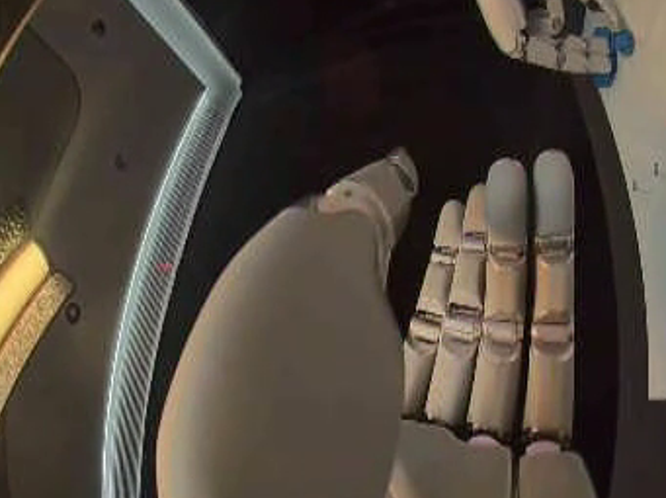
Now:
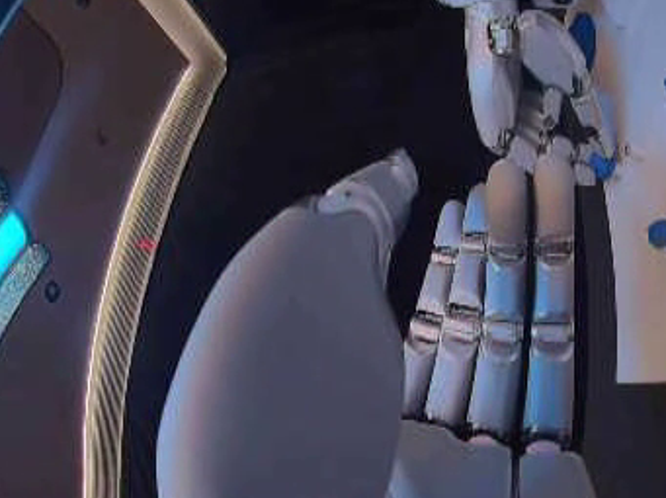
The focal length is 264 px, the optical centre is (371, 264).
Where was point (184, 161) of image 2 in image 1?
[202, 184]
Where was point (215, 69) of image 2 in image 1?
[231, 92]
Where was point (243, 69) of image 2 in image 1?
[258, 92]
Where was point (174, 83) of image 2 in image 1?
[191, 107]
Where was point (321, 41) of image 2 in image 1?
[335, 62]
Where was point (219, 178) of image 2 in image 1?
[238, 201]
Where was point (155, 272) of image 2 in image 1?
[174, 294]
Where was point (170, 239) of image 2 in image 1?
[190, 262]
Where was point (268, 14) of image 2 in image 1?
[281, 37]
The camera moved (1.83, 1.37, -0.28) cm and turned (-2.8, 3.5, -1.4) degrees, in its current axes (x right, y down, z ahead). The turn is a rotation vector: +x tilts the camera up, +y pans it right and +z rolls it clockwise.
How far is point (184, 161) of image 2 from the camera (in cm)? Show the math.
Match in image 1: (202, 184)
Lens distortion: too large to triangulate
Depth by eye ≈ 119.9 cm
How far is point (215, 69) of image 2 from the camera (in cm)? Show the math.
Match in image 1: (231, 92)
Lens distortion: too large to triangulate
Depth by eye ≈ 132.6 cm
